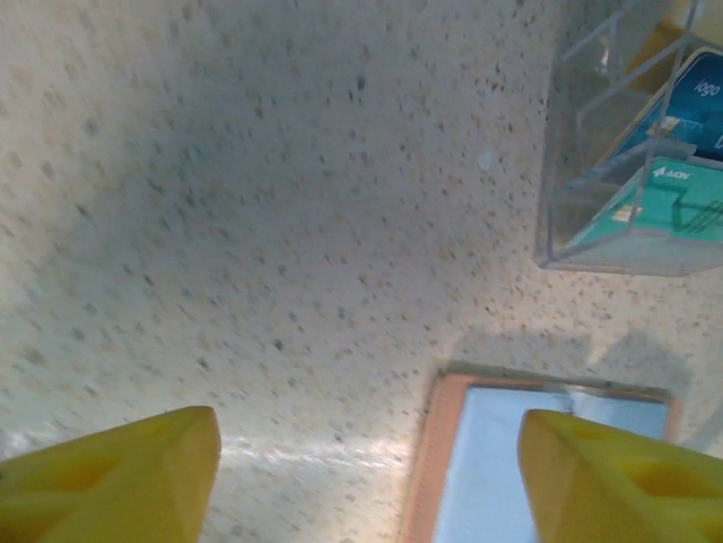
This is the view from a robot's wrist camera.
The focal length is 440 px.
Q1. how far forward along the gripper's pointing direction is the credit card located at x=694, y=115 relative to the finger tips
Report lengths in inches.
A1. 4.5 in ahead.

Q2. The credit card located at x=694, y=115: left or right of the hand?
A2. The credit card located at x=694, y=115? right.

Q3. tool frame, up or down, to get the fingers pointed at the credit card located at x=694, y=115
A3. You'd move up.

